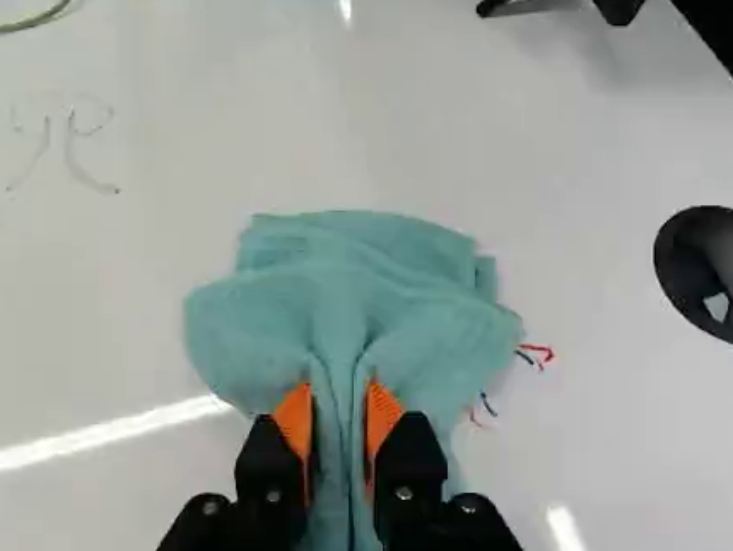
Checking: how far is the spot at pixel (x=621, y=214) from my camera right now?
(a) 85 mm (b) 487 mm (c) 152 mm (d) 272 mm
d

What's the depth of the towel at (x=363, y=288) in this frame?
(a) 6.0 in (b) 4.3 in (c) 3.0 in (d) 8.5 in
d

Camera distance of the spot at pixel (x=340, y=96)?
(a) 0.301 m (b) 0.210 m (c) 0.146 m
a

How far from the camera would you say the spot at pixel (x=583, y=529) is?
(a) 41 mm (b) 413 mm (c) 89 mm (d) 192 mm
d

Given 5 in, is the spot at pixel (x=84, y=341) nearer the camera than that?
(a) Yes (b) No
b

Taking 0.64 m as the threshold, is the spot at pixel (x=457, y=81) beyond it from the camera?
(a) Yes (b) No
b

